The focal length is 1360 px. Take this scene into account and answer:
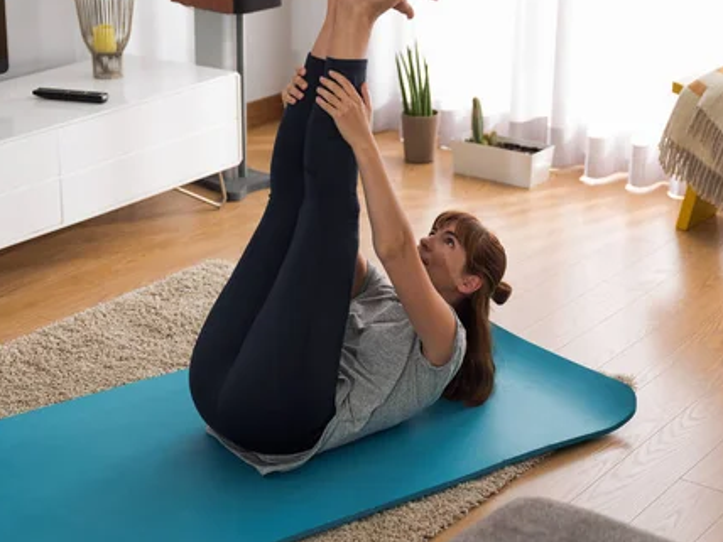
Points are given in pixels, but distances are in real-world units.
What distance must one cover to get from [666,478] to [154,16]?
8.51 feet

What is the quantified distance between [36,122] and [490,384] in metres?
1.50

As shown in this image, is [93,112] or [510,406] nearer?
[510,406]

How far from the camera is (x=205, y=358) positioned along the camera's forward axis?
103 inches

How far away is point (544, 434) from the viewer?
283 centimetres

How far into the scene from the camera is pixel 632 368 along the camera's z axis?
3224 mm

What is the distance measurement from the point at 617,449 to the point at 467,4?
7.53 feet

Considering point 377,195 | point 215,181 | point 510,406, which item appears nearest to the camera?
point 377,195

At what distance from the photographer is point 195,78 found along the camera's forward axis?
161 inches

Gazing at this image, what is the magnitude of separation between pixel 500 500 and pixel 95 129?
170 cm

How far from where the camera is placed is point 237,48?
4.24 meters

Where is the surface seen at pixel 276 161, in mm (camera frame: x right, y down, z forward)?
(-160, -206, 2537)

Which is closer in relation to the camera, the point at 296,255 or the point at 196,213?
the point at 296,255

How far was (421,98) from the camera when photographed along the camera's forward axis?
15.4 feet

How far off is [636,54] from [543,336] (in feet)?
4.60

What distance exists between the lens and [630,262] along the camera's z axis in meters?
3.89

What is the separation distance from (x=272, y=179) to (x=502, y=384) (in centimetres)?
79

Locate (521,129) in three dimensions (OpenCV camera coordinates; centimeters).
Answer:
(55, -49, 471)

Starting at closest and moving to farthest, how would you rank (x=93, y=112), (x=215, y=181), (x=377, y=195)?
1. (x=377, y=195)
2. (x=93, y=112)
3. (x=215, y=181)

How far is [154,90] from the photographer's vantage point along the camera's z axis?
394 cm

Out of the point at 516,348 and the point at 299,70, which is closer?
the point at 299,70

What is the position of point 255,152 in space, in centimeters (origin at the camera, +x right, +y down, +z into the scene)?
(-38, -42, 483)

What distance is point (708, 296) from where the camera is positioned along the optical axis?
365 centimetres
